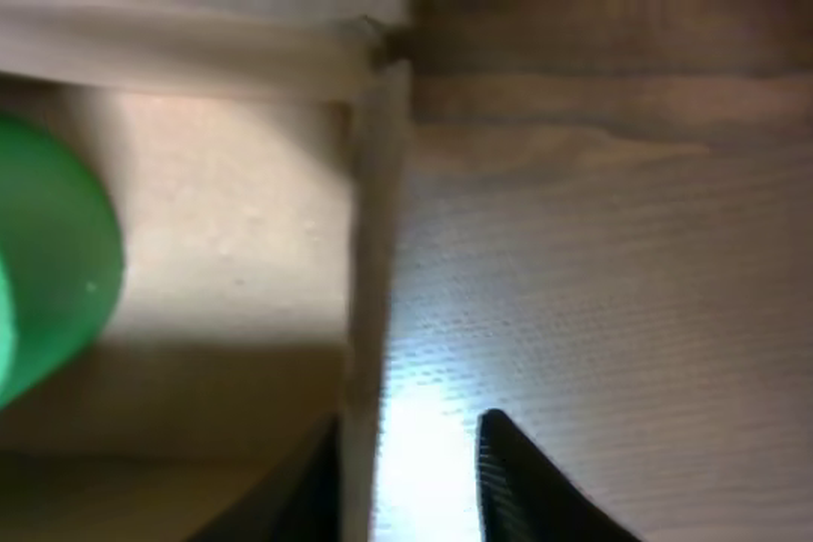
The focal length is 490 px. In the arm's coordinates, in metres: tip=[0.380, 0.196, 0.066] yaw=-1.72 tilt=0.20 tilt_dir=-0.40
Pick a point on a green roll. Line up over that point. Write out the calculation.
Green roll: at (24, 256)
Spot straight below the gripper: (400, 317)
Error right in the picture ≈ -0.094 m
Error up in the picture ≈ 0.030 m
Picture right, in the arm's axes = (cos(yaw), sin(yaw)) = (cos(-1.72), sin(-1.72)) = (-0.149, -0.989)
Picture up, in the arm's axes = (-sin(yaw), cos(yaw)) = (0.989, -0.149)
Move = error right * picture right + error up * picture up = -0.094 * (-0.149, -0.989) + 0.030 * (0.989, -0.149) = (0.044, 0.088) m
Goal = tip + move = (0.380, 0.196) + (0.044, 0.088) = (0.424, 0.284) m
Length of the move = sqrt(0.044^2 + 0.088^2) = 0.098 m
Already lined up (within 0.02 m)? 0.098 >= 0.02, so no
